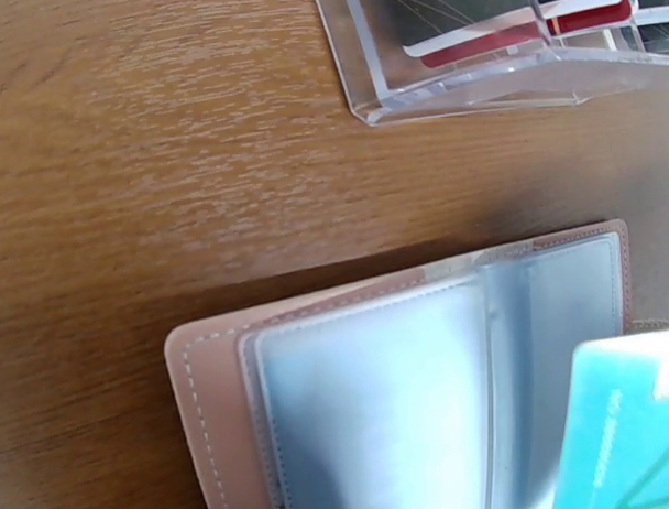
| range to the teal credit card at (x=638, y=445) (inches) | 3.3 |
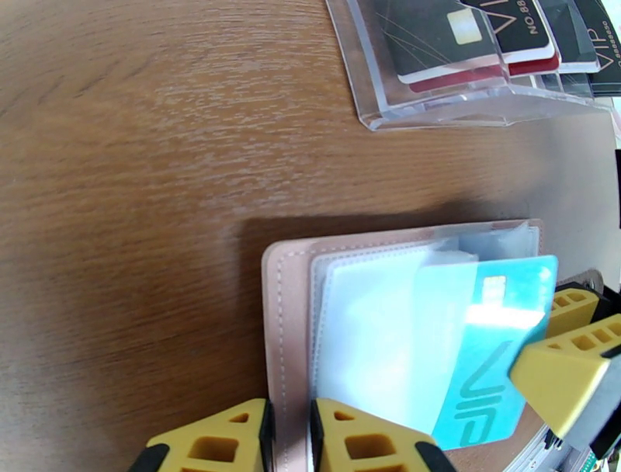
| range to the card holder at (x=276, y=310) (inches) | 3.3 |
